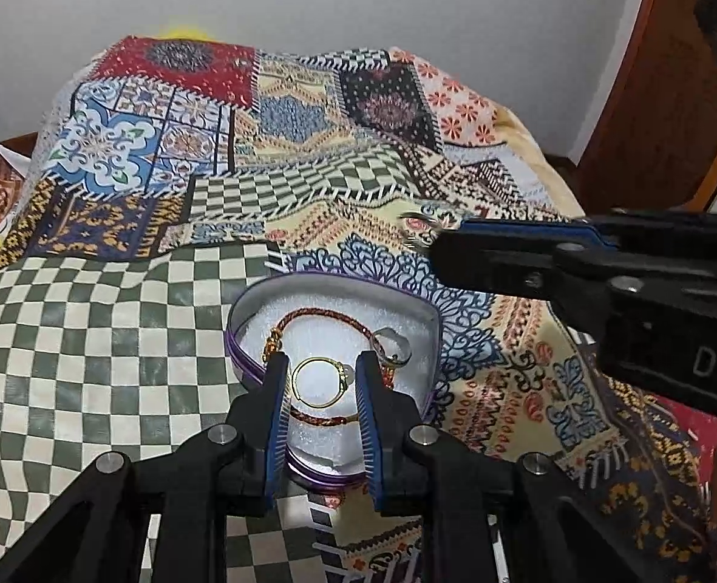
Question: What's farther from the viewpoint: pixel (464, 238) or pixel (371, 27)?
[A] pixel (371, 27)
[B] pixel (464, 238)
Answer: A

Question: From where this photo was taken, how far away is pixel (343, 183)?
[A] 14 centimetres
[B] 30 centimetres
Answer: B

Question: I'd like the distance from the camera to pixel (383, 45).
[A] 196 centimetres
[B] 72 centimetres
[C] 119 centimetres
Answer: C

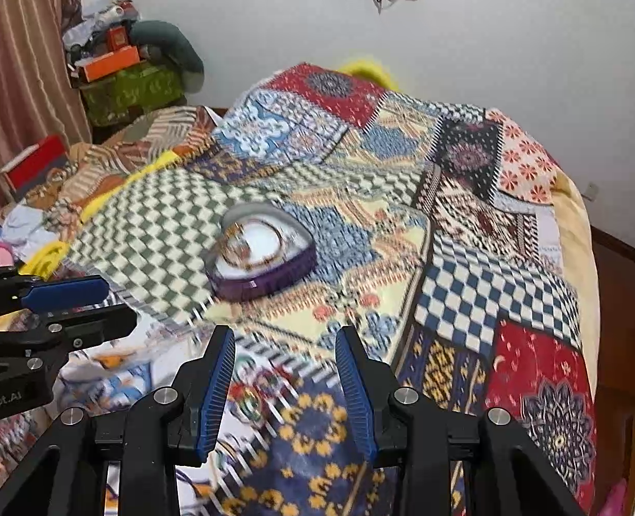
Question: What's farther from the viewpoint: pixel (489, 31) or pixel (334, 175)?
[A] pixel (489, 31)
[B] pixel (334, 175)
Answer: A

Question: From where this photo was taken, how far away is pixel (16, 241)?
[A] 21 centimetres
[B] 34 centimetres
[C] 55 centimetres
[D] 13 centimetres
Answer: C

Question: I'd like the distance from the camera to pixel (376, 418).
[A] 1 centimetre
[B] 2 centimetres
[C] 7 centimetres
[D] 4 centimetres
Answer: C

